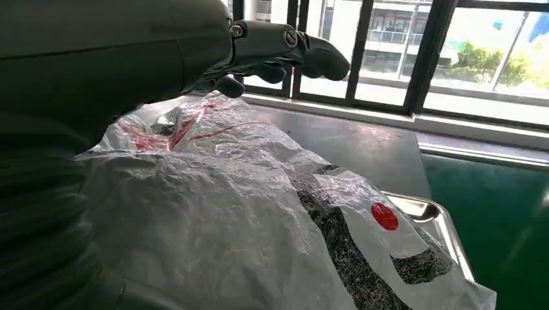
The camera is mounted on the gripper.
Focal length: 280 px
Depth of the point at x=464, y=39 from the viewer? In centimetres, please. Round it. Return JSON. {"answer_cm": 214}
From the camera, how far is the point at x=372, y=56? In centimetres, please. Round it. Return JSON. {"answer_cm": 238}
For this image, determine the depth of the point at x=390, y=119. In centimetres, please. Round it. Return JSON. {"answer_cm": 237}
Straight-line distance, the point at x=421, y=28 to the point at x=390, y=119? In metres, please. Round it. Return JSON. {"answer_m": 0.75}
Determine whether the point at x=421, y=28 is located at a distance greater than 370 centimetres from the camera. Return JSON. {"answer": false}
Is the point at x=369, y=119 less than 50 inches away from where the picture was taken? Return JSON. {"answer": false}
